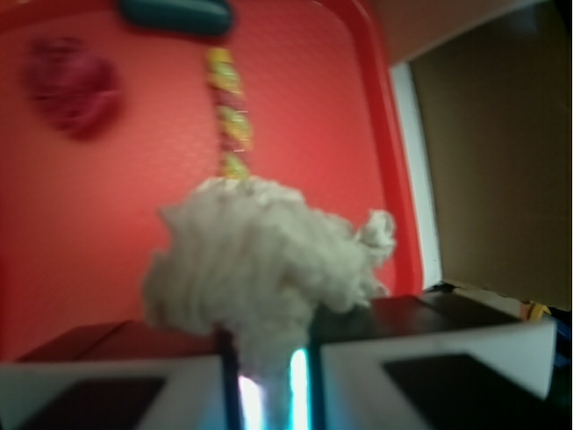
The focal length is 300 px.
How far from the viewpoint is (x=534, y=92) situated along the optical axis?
168 millimetres

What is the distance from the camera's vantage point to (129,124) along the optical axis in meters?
0.176

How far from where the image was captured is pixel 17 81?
0.150 m

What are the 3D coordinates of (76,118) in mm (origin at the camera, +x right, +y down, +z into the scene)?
(-113, -58, 164)

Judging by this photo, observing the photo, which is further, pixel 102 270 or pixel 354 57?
pixel 354 57

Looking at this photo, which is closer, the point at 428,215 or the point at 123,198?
the point at 123,198

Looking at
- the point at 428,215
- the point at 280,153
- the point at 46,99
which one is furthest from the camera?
the point at 428,215

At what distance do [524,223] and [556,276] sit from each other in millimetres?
43

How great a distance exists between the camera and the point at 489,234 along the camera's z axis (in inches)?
9.08

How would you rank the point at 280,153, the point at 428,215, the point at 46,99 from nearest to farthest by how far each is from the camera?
the point at 46,99
the point at 280,153
the point at 428,215

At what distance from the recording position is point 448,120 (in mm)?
236

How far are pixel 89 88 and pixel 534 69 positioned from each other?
10.58 inches

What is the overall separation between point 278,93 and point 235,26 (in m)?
0.052

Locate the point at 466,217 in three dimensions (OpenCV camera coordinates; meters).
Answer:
(0.167, -0.002, 0.246)

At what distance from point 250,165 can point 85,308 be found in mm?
140

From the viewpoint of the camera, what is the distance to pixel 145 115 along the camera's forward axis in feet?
0.585

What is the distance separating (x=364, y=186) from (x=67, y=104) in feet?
0.697

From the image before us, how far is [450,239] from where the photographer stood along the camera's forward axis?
268 mm

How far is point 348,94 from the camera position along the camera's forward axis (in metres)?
0.227

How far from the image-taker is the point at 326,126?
224 mm

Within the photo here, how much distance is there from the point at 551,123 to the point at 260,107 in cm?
18.7

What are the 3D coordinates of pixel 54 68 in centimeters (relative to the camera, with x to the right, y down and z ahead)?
(-12.4, -8.6, 15.5)

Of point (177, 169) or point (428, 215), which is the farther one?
point (428, 215)
